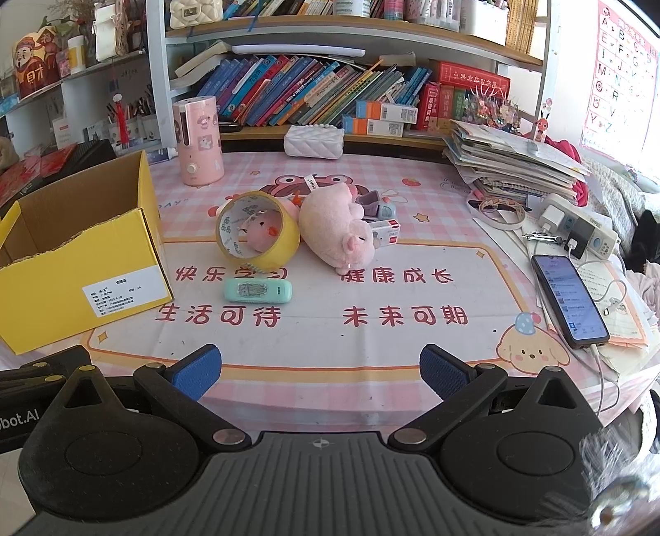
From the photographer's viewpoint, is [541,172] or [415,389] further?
[541,172]

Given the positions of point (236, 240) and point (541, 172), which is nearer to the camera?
point (236, 240)

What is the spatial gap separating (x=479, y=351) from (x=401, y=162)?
0.48 m

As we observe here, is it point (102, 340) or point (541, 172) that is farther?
point (541, 172)

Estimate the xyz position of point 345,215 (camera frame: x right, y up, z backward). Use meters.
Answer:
(0.027, 0.063, -0.326)

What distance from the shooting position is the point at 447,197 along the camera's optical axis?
0.51 meters

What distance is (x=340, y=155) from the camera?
1.967 ft

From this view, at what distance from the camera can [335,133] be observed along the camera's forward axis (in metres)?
0.59

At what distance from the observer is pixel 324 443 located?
0.179 feet

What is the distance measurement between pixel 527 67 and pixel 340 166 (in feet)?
1.94

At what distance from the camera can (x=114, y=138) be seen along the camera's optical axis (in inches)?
29.72

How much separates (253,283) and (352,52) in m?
0.60

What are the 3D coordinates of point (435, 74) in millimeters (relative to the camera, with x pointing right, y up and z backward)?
(294, 509, -621)

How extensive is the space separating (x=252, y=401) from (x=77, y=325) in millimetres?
212

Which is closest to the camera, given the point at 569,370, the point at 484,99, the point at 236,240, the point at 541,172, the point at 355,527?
the point at 355,527

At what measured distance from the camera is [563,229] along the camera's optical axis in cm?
40.2

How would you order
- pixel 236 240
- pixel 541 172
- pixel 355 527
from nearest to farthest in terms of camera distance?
pixel 355 527, pixel 236 240, pixel 541 172

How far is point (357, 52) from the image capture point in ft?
1.86

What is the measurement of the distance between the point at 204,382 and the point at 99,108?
3.675ft

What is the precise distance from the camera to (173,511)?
34 millimetres

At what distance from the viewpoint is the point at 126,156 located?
0.35 meters

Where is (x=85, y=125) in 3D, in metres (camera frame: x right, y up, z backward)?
(-0.757, 0.483, -0.691)

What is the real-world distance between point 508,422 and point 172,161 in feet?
2.46
